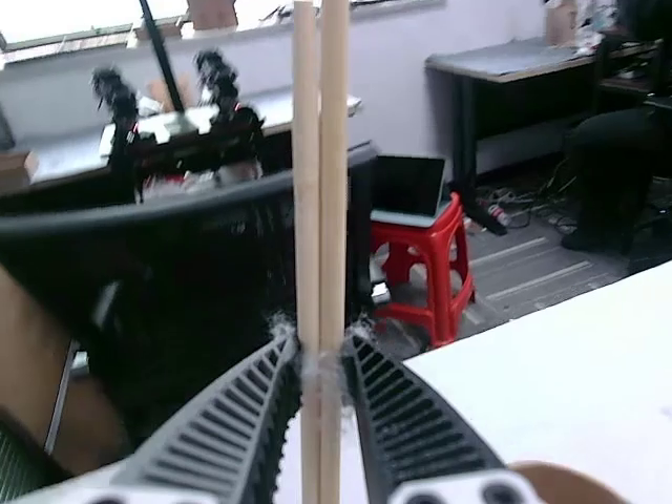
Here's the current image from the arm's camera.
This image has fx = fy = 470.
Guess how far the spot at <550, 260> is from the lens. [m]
That's 1.84 metres.
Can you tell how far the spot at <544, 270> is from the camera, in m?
Depth: 1.79 metres.
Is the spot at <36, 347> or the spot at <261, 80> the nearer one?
Closer: the spot at <36, 347>
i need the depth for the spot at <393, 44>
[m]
The depth is 1.97 metres.
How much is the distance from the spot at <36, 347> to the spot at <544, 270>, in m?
It's about 1.65 metres.
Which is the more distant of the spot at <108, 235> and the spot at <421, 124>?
The spot at <421, 124>, it's more distant.
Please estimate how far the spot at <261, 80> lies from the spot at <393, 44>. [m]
I'd say 0.58 metres.
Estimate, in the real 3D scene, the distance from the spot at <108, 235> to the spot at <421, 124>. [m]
The distance is about 1.86 metres.
